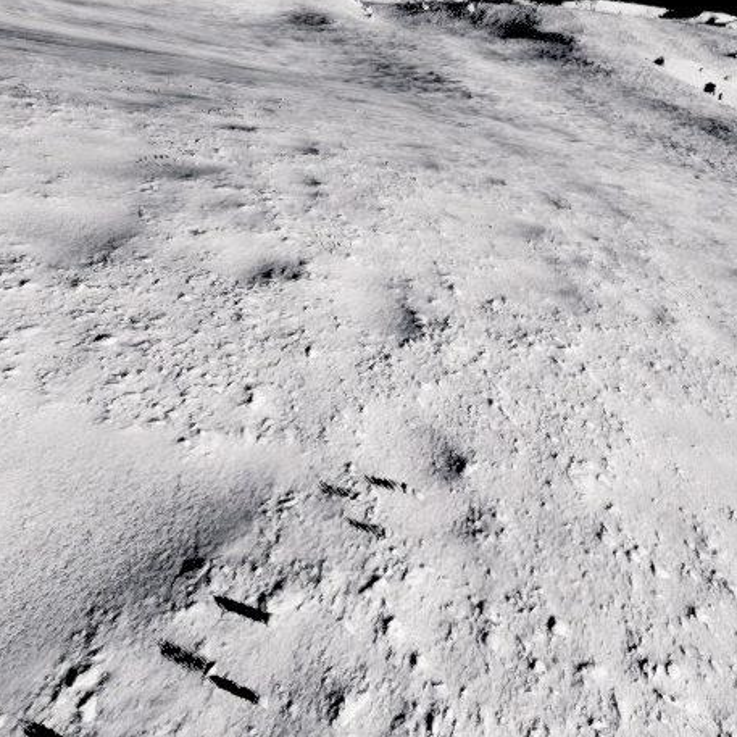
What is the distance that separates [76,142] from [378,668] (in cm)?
530

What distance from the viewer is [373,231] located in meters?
5.09

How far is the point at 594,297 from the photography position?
5.26m

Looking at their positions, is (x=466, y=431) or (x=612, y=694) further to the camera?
(x=466, y=431)

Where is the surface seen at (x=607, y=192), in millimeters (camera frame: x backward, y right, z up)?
(-11311, 5529, 4069)

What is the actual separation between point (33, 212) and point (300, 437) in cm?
275

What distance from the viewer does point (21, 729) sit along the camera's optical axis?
1.58m

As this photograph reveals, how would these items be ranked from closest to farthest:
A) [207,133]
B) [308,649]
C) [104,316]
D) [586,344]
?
[308,649], [104,316], [586,344], [207,133]

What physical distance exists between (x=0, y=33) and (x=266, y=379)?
1833cm

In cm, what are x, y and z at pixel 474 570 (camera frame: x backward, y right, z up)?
(-232, 48, -89)

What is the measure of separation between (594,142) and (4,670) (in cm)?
3367

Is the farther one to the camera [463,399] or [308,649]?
[463,399]

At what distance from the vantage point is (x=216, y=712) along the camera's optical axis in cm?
170

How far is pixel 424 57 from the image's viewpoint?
2815 inches

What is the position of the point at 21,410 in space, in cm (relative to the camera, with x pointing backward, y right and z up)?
(-242, -152, -18)

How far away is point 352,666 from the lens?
6.20 ft

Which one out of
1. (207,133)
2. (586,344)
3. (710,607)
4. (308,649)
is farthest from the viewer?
(207,133)

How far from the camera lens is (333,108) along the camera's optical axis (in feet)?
37.1

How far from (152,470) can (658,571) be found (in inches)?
97.3

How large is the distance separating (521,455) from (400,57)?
3041 inches

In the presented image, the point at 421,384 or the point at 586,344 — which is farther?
the point at 586,344

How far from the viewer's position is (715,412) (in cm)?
399

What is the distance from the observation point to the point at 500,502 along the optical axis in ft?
8.75
